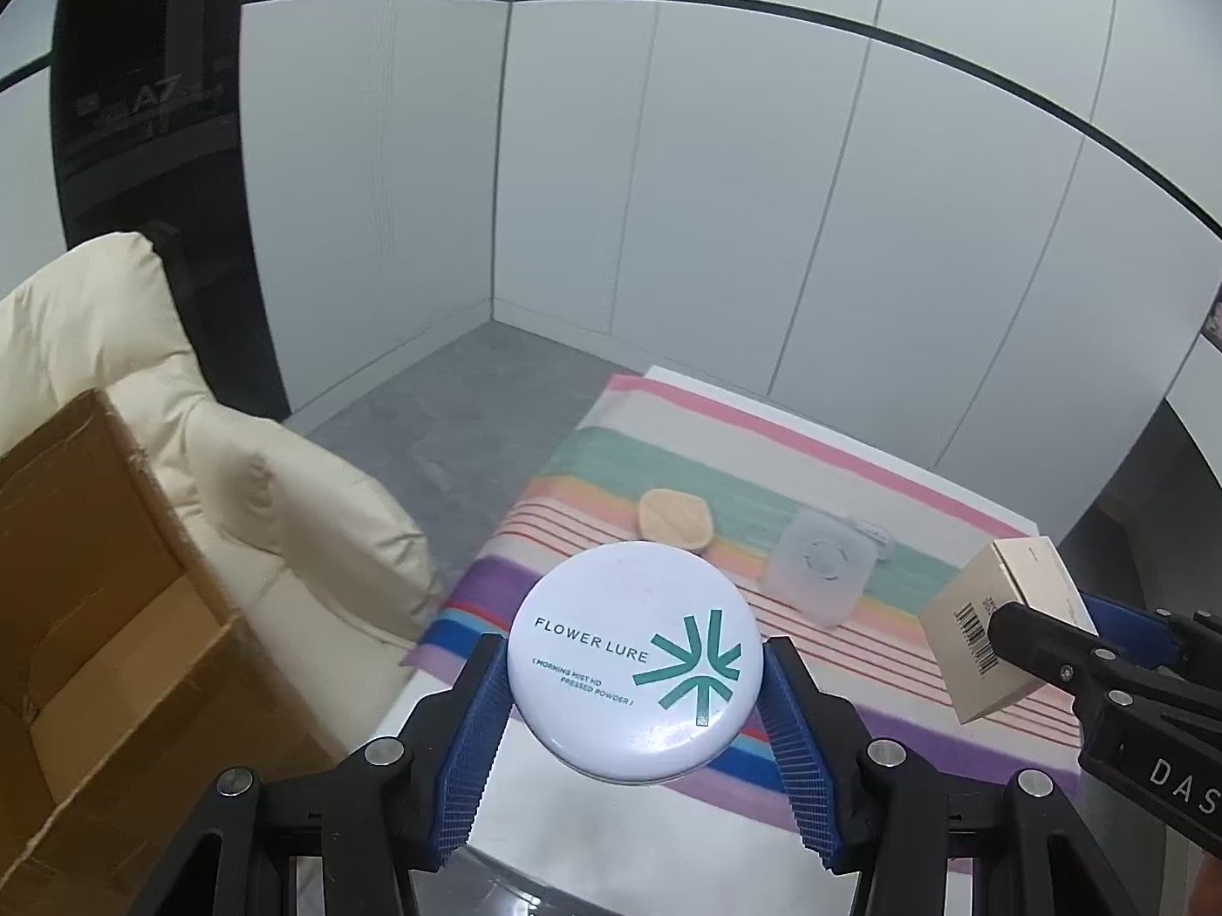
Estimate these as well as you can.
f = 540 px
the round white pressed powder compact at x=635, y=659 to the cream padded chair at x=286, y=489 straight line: 37.0 centimetres
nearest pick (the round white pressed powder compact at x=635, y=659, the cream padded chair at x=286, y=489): the round white pressed powder compact
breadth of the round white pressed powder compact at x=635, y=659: 5.4 centimetres
